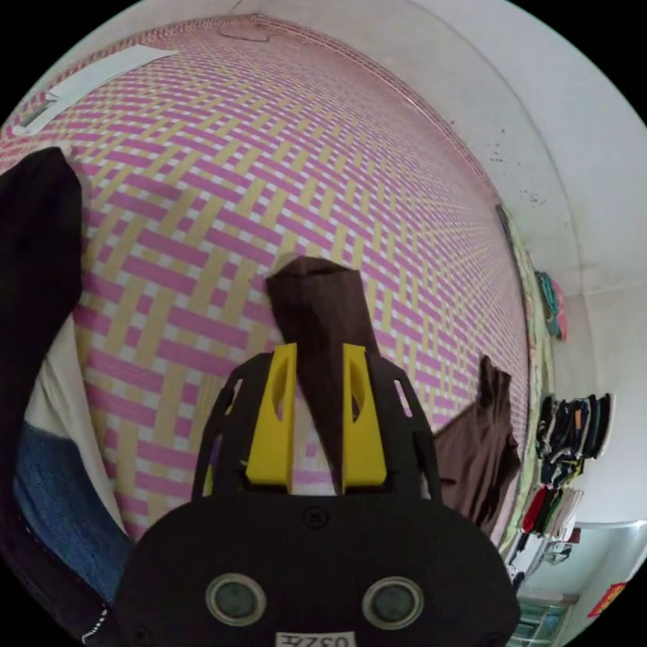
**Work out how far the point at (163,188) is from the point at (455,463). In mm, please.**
579 millimetres or so.

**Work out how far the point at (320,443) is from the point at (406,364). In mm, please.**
158 millimetres or so.

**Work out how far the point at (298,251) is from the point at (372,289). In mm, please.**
108 millimetres or so.

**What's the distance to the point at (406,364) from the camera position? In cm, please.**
It's about 28.3 centimetres away.

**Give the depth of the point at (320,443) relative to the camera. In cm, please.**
Roughly 20.0 centimetres.

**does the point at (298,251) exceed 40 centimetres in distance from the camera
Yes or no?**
No.

